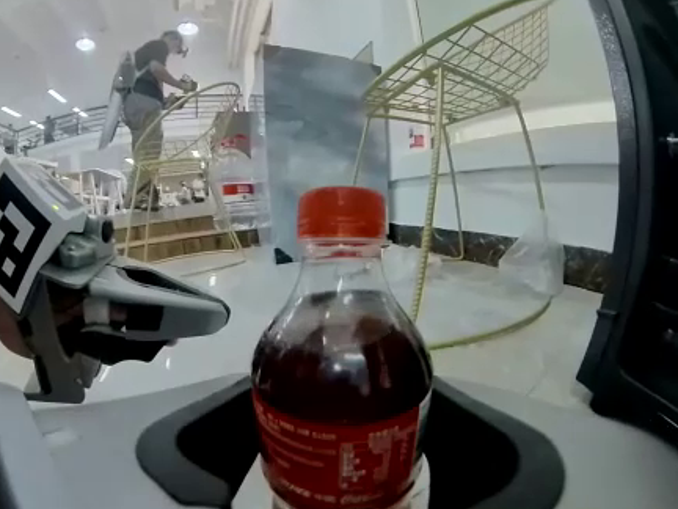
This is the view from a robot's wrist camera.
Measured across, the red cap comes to seventeen millimetres.
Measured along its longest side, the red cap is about thirty-one millimetres.
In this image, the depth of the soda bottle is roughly sixty-five millimetres.
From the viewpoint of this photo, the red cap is seventy-eight millimetres away.
